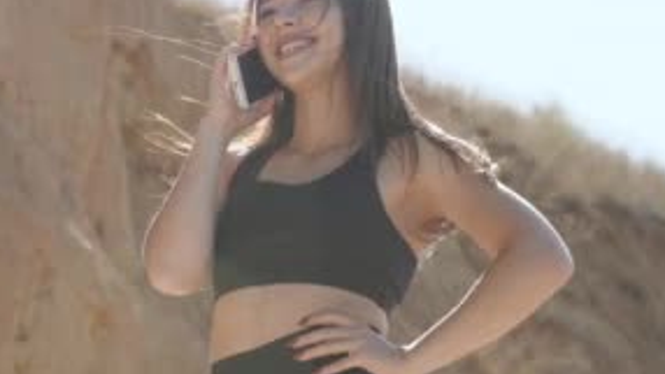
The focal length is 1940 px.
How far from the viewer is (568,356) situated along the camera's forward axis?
13325mm

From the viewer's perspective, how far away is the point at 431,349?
12.5 ft

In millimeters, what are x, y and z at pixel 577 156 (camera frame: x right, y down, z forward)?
(2083, -259, 16622)

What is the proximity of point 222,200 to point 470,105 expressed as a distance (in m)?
12.5

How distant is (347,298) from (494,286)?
0.33 m

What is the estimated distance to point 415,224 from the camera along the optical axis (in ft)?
13.0

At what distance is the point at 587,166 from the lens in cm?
1657

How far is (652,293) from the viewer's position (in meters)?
15.2

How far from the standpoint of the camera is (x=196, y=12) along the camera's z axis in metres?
12.6

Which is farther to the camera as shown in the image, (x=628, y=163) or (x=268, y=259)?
(x=628, y=163)

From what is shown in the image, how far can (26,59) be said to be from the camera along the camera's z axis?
20.1 ft

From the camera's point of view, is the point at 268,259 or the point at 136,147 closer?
the point at 268,259

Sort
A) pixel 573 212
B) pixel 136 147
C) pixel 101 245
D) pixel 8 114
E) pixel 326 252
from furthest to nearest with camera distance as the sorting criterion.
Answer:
1. pixel 573 212
2. pixel 136 147
3. pixel 101 245
4. pixel 8 114
5. pixel 326 252

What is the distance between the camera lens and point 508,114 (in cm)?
1664

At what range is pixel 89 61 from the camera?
267 inches

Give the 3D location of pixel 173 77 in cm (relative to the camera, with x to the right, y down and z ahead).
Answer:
(-79, -54, 962)

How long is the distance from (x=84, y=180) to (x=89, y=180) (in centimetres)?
18

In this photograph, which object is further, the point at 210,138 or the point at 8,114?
the point at 8,114

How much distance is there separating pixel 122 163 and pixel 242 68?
3.52m

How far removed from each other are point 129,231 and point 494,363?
5.27 meters

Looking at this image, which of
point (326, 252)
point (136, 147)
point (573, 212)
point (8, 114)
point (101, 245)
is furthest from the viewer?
point (573, 212)

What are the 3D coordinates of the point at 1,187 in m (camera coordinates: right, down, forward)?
(-0.94, 0.00, 5.48)

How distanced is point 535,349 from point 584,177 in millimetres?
3441
